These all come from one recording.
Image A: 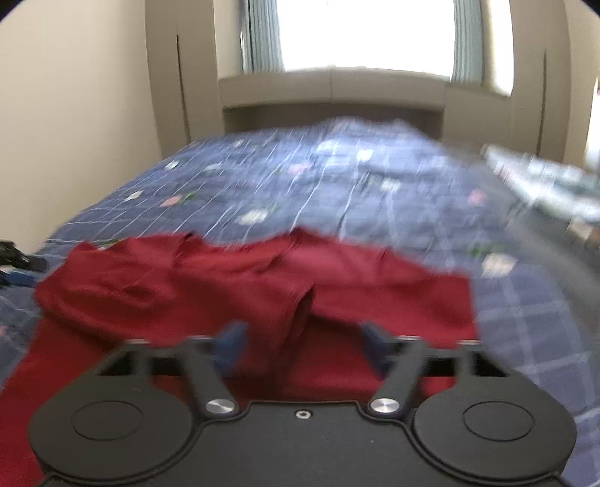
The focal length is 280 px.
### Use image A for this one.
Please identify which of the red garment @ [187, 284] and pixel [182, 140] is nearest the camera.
The red garment @ [187, 284].

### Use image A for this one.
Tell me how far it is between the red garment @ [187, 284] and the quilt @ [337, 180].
378 mm.

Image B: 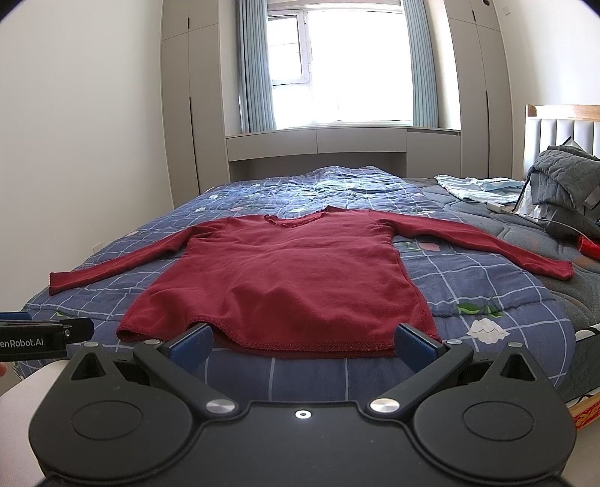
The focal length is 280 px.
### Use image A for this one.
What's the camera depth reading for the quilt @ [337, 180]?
539 mm.

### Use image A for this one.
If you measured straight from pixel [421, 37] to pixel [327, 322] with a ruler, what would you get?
2262 mm.

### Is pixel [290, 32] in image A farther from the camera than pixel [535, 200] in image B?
Yep.

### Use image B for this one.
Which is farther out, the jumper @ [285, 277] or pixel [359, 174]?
Pixel [359, 174].

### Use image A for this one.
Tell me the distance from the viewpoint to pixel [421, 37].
1451 mm.

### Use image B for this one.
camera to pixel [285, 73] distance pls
2259 mm.

